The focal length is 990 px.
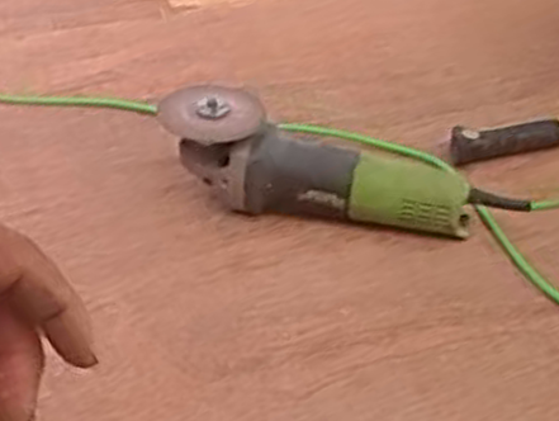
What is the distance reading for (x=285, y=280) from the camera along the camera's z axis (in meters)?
0.871

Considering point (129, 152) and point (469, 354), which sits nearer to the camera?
point (469, 354)

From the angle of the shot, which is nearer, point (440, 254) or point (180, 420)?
point (180, 420)

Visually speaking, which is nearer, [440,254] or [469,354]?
[469,354]

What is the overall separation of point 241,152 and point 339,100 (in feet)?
0.998

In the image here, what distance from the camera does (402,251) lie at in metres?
0.910

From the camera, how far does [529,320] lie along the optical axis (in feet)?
2.768

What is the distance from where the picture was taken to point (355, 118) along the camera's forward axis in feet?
3.715

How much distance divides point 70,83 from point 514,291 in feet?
1.815

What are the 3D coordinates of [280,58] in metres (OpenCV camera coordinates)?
(0.002, -0.188, 1.225)

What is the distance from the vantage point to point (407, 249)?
910 millimetres

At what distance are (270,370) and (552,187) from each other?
0.356 metres

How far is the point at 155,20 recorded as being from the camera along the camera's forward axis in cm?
126.4

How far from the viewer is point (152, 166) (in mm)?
997

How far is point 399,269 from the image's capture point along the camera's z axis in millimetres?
897

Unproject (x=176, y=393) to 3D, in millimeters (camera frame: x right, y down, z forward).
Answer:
(-77, 137, 752)

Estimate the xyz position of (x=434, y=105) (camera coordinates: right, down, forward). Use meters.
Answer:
(0.169, -0.114, 1.079)

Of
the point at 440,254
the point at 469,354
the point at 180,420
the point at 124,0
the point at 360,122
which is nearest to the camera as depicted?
the point at 180,420

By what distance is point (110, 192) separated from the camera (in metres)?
0.963

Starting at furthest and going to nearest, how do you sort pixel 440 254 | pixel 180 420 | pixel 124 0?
pixel 124 0, pixel 440 254, pixel 180 420

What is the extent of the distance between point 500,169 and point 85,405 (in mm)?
482

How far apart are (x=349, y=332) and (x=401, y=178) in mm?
193

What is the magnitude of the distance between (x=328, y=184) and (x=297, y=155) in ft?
0.132
